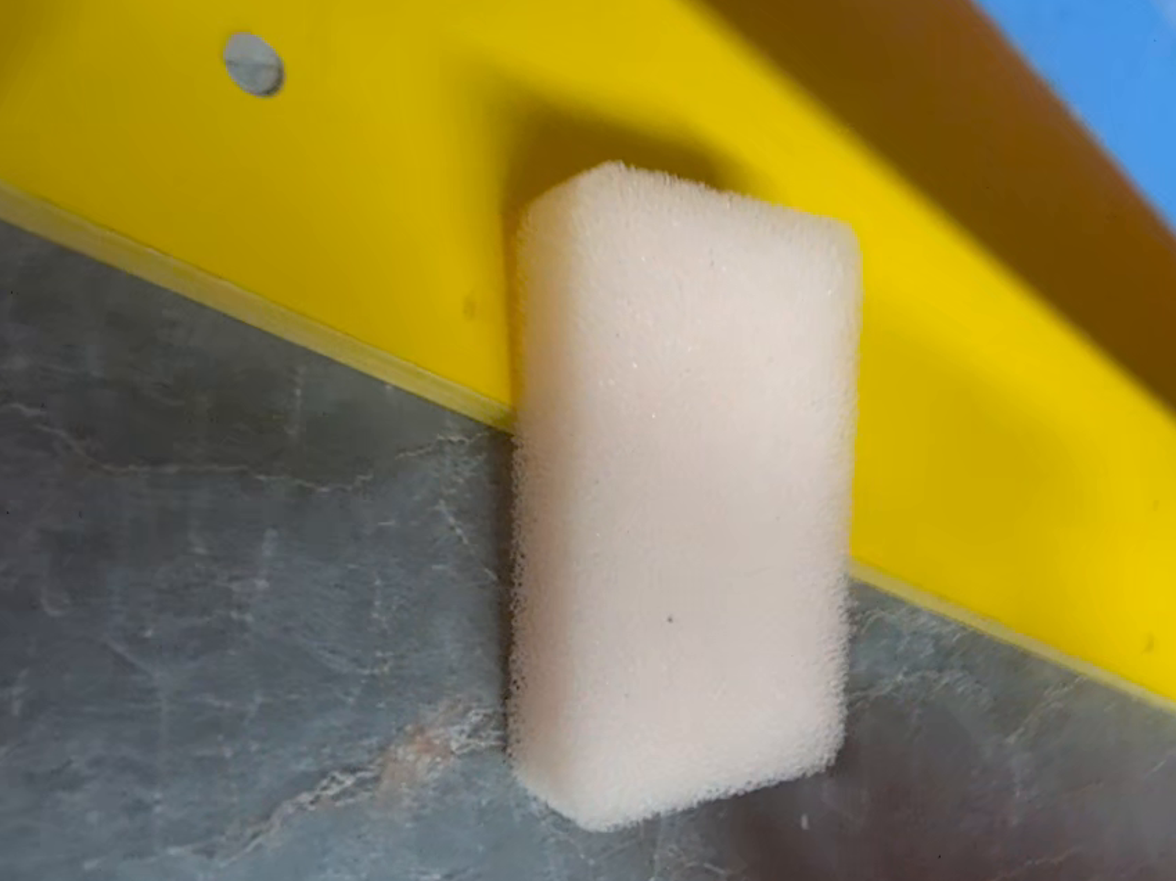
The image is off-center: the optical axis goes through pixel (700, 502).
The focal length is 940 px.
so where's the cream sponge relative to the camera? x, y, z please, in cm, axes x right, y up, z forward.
(-0.2, 0.1, 17.6)
